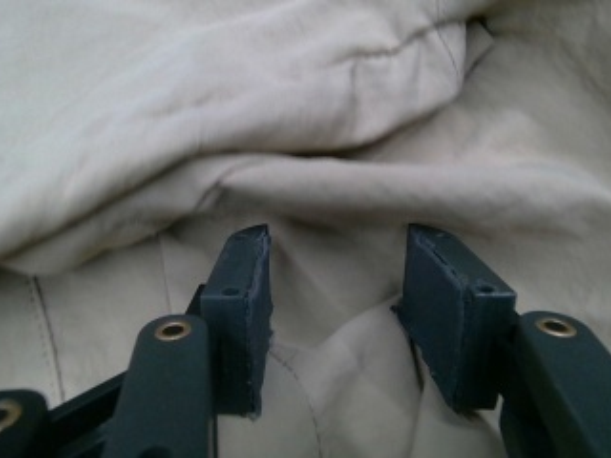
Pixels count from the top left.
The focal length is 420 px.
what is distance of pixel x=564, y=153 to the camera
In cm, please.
approx. 12.9 cm

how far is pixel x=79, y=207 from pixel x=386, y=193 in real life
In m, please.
approx. 0.075 m

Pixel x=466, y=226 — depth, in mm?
approx. 108 mm

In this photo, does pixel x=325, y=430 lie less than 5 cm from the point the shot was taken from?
no

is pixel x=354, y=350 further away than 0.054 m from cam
yes

